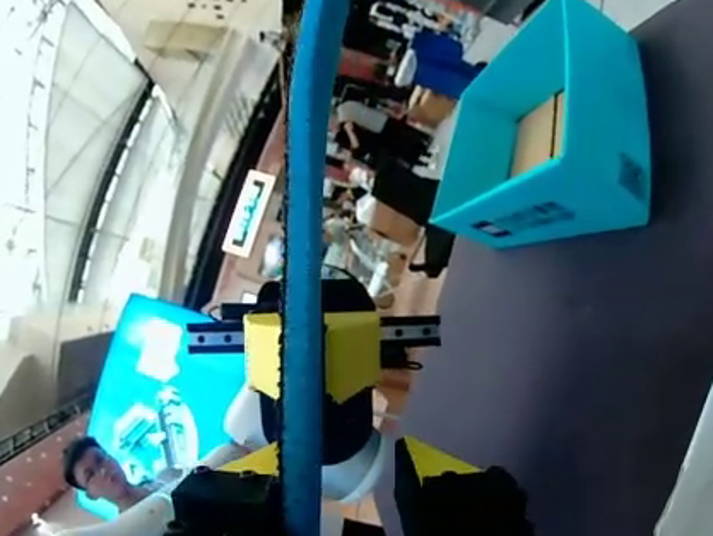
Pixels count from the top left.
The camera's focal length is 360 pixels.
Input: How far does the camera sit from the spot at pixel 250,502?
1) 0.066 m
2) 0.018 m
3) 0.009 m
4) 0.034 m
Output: 1) 0.066 m
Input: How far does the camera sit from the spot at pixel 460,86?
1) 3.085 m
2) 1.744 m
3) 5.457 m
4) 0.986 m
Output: 1) 3.085 m
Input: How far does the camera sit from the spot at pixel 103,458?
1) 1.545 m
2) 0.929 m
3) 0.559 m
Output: 2) 0.929 m
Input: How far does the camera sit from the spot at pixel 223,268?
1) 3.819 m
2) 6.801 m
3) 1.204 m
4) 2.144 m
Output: 2) 6.801 m
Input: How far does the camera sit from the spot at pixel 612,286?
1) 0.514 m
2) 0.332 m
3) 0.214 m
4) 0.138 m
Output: 2) 0.332 m
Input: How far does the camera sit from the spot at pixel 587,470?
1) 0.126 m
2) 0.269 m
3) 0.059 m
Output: 2) 0.269 m
